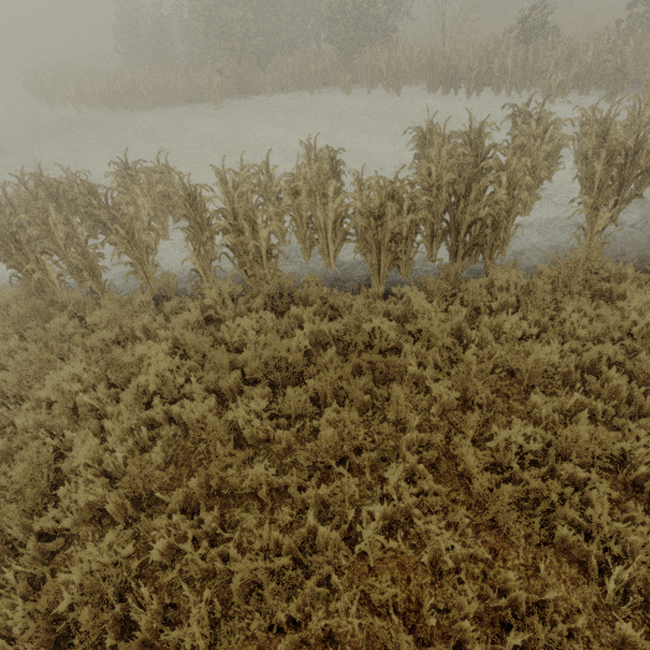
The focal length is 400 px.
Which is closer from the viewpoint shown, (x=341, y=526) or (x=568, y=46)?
(x=341, y=526)

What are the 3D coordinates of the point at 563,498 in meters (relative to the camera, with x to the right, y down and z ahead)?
(2.43, 1.75, 4.13)

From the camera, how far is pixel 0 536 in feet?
13.5

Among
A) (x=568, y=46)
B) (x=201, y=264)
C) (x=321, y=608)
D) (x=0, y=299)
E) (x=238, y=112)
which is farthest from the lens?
(x=238, y=112)

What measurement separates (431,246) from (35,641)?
24.1ft

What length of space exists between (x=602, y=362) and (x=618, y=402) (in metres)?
0.50

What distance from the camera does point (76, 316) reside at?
7.40 metres

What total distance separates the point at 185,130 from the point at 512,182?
654 inches

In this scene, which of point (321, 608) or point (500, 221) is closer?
point (321, 608)

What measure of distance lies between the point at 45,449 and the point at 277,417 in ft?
9.32

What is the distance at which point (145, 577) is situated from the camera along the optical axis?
13.3 feet

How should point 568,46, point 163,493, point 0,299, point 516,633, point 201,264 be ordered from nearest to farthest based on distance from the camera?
point 516,633, point 163,493, point 201,264, point 0,299, point 568,46

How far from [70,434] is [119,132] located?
1949 centimetres

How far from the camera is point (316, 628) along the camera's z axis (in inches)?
137

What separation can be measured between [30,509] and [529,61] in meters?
20.0

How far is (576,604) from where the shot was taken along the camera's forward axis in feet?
11.4

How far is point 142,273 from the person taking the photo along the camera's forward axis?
7.51 meters

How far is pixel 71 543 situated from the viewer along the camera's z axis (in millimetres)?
4385

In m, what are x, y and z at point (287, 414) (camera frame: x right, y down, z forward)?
(-0.50, 1.18, 5.30)

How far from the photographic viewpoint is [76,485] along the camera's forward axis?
4670mm

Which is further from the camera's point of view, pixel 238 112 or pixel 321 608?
pixel 238 112

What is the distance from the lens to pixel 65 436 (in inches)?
216

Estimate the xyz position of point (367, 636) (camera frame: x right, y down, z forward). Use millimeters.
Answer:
(363, 2637, 3500)
